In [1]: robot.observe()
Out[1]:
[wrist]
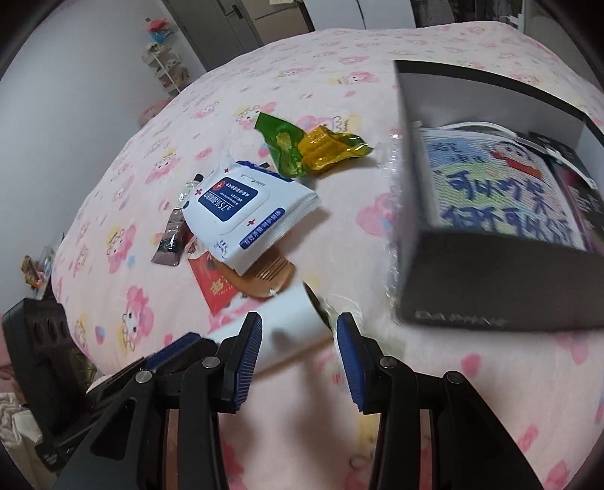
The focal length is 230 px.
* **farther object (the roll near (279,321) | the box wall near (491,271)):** The roll.
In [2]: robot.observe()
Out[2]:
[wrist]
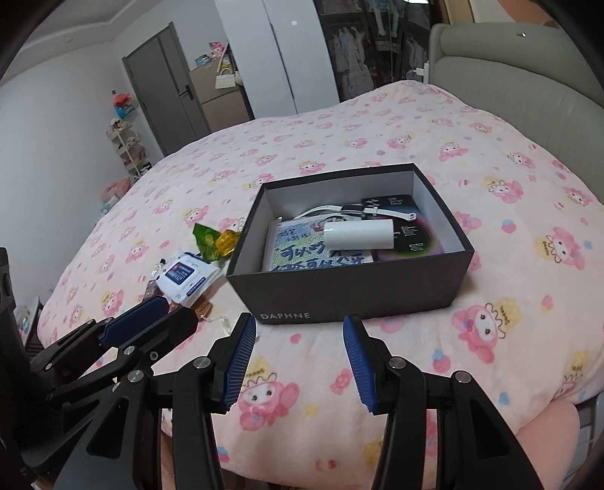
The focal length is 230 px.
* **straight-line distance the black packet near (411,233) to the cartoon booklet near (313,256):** 164 mm.
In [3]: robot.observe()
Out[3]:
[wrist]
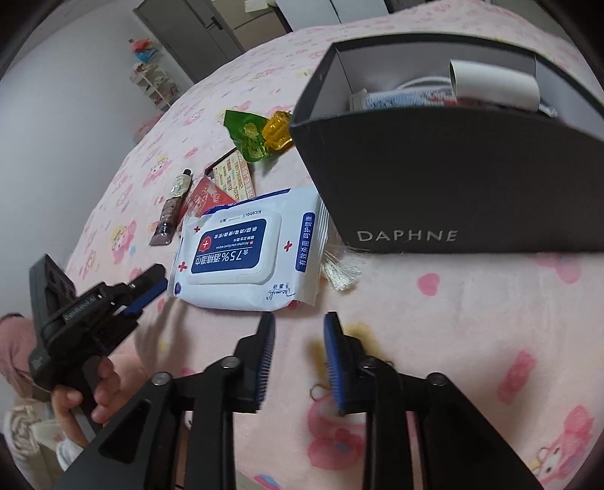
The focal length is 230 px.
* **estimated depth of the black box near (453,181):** 93 mm.
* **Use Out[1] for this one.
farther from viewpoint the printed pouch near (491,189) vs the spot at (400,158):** The spot at (400,158).
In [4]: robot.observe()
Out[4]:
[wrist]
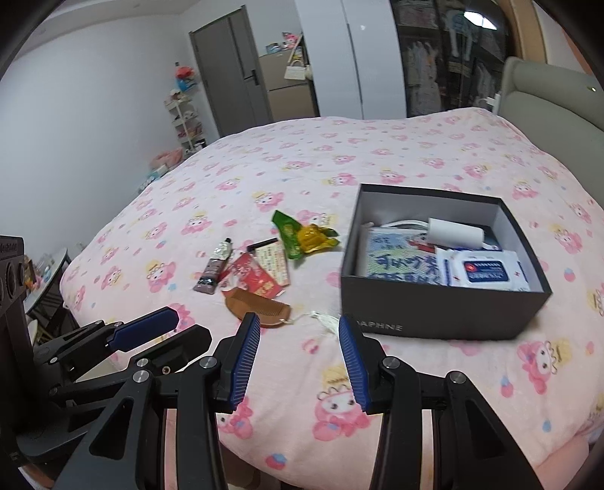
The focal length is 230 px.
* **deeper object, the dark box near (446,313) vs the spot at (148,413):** The dark box near (446,313).
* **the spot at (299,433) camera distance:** 222 mm.
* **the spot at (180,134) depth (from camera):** 2165 mm.
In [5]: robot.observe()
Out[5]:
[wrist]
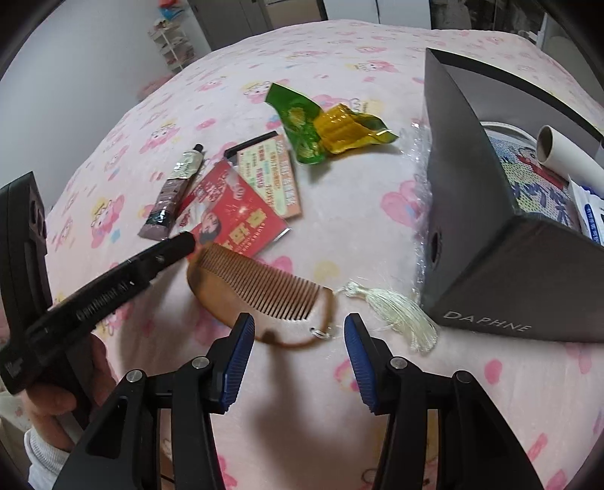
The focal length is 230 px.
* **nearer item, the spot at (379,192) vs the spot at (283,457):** The spot at (283,457).
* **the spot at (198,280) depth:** 168 mm.
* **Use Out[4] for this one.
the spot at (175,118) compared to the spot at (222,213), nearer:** The spot at (222,213).
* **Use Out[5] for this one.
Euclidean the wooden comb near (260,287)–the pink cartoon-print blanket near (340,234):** 68 mm.
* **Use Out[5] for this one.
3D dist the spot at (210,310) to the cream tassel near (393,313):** 126 mm.
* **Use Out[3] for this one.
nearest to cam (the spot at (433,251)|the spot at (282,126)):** The spot at (433,251).
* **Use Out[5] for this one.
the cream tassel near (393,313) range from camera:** 136 mm.
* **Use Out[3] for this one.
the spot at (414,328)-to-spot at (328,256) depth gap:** 51 mm.
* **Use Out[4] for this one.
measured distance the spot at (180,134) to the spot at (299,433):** 2890 mm.
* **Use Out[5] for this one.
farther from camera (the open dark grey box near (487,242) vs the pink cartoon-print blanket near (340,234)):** The pink cartoon-print blanket.
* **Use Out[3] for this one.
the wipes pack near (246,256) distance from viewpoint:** 170 mm.
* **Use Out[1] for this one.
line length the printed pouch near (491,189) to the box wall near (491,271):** 120 mm.
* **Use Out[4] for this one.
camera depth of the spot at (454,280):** 265 mm.
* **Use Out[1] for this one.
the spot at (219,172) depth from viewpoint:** 261 mm.
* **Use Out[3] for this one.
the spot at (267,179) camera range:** 248 mm.
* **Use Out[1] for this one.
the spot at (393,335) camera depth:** 150 mm.
